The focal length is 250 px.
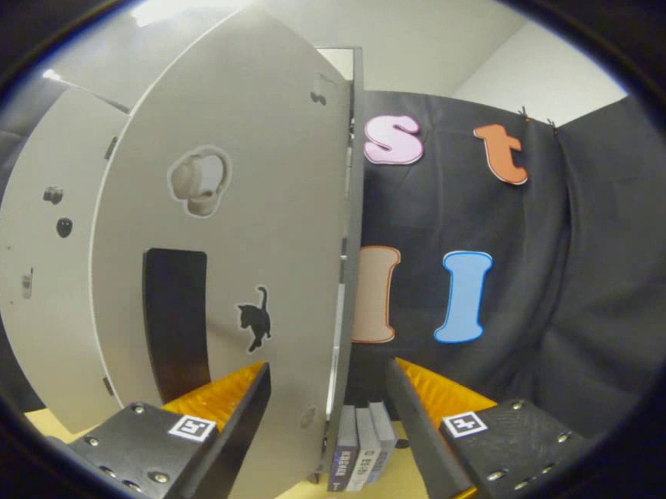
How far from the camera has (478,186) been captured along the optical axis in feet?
2.202

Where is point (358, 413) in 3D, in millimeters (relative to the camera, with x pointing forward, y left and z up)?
(426, -59, -406)

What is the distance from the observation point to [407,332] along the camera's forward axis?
2.201 feet

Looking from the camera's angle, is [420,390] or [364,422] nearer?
[420,390]

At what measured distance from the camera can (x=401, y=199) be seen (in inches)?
27.39

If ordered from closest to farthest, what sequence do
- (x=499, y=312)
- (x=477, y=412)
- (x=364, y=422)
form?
1. (x=477, y=412)
2. (x=364, y=422)
3. (x=499, y=312)

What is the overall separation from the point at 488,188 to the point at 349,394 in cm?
89.5

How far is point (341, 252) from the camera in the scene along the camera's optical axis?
0.303m

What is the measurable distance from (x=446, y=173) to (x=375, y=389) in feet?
2.687

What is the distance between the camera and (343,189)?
1.000ft

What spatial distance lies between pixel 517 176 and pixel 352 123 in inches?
27.94

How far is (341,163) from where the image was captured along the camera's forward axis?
0.301 m

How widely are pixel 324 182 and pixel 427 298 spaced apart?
21.51 inches

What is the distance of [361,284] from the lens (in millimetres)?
686

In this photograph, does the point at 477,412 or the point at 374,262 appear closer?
the point at 477,412

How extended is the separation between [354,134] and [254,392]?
0.348m

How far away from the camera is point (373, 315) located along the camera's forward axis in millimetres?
681

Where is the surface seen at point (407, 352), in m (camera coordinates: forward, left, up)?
(0.669, -0.233, -0.356)

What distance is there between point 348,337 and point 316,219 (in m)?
0.174

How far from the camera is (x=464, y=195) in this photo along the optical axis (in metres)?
0.674

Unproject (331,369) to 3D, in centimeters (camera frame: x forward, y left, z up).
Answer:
(29.6, 0.1, -18.3)

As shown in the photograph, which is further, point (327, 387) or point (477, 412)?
point (327, 387)

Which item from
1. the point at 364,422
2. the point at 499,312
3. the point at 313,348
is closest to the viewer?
the point at 313,348
